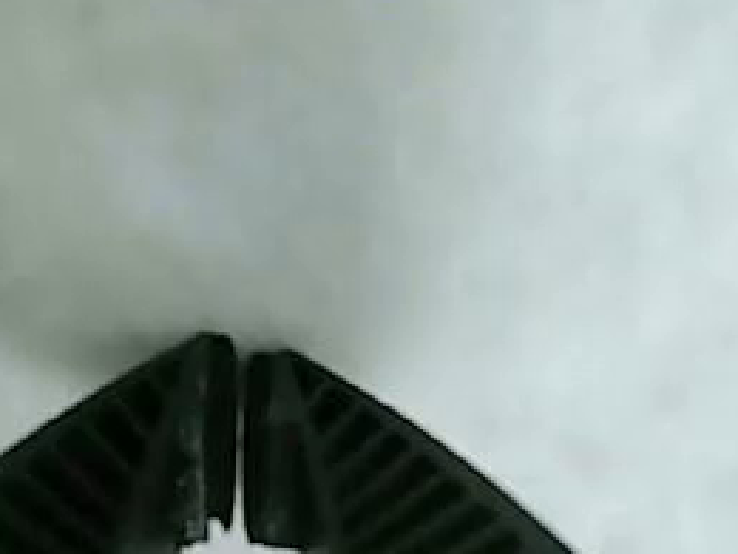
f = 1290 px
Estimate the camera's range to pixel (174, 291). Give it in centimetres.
Approximately 11.7 centimeters
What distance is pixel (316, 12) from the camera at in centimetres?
Approximately 10.4 centimeters
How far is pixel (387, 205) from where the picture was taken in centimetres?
Approximately 11.3 centimeters
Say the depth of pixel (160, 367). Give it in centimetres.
Approximately 11.4 centimeters
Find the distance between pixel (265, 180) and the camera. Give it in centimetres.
Approximately 11.1 centimeters
